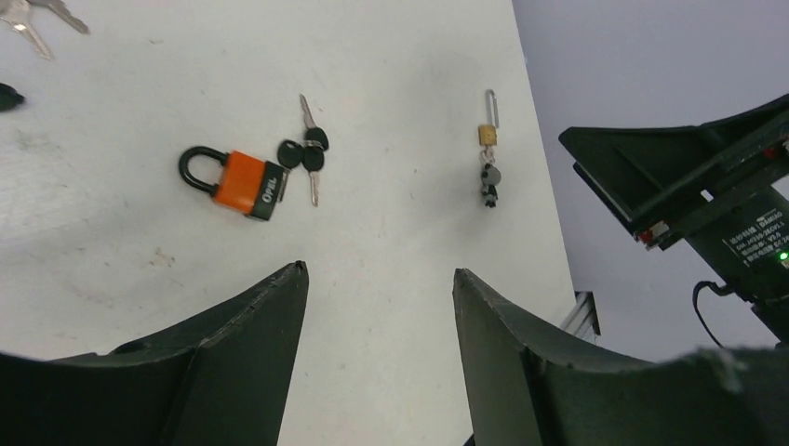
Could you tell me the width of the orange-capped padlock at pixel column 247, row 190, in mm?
41 millimetres

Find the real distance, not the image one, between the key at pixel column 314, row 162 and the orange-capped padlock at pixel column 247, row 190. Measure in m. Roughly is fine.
0.08 metres

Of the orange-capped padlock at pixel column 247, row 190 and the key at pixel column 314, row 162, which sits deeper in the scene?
The key

